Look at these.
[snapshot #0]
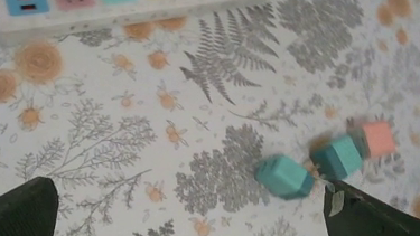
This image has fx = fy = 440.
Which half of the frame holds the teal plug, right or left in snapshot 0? right
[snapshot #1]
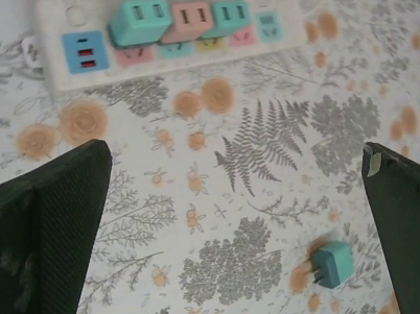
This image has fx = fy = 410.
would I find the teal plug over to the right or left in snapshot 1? right
